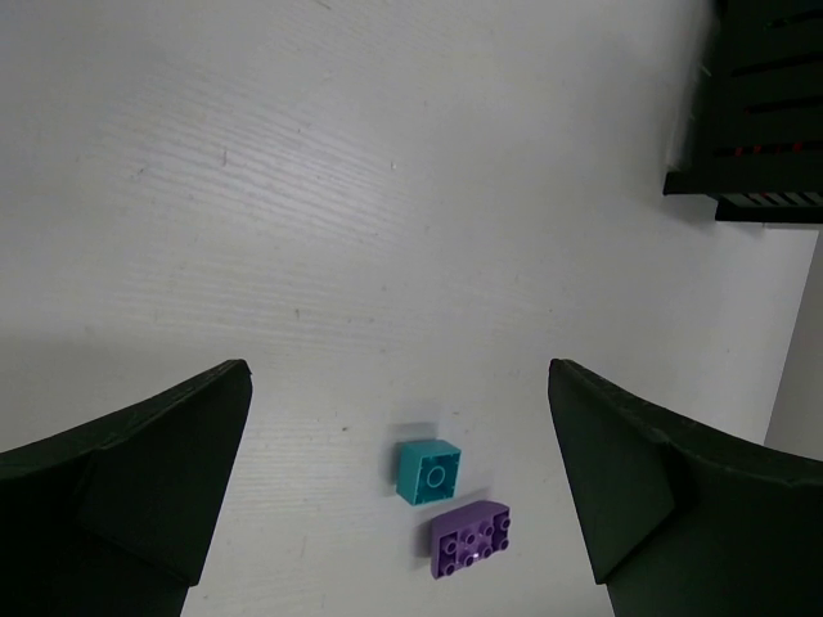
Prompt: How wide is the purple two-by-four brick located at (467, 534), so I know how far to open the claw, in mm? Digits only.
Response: 36

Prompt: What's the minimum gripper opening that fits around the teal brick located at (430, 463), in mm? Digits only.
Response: 36

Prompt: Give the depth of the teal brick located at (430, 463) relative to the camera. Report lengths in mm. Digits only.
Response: 299

